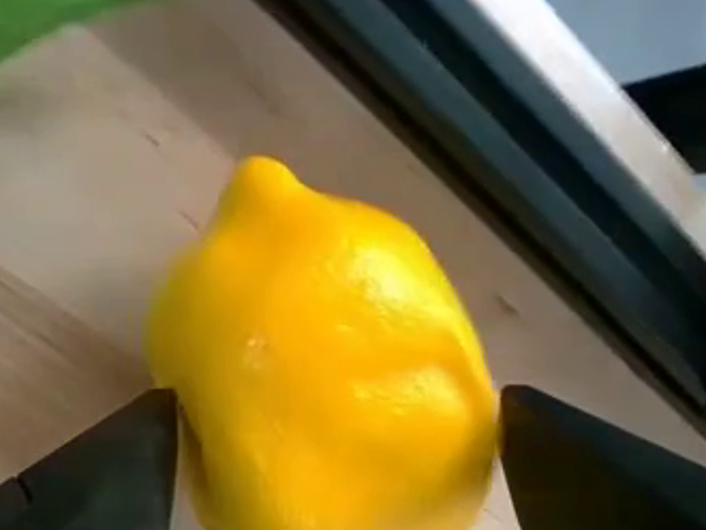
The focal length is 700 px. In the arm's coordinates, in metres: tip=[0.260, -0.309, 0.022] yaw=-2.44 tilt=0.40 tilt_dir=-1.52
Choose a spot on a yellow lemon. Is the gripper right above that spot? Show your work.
Yellow lemon: pixel (321, 381)
Going straight down, the gripper lands at: (350, 412)
Error right in the image ≈ -0.009 m
Error up in the image ≈ 0.008 m
Image right, in the arm's axes = (cos(yaw), sin(yaw)) = (cos(-2.44), sin(-2.44)) = (-0.764, -0.645)
Image up, in the arm's axes = (-sin(yaw), cos(yaw)) = (0.645, -0.764)
Move = error right × image right + error up × image up = -0.009 × (-0.764, -0.645) + 0.008 × (0.645, -0.764) = (0.012, 0.000) m
Goal = tip + move = (0.260, -0.309) + (0.012, 0.000) = (0.272, -0.309) m
Length of the move = √(0.012² + 0.000²) = 0.012 m
Lined up (within 0.02 m)? 0.012 < 0.02, so yes
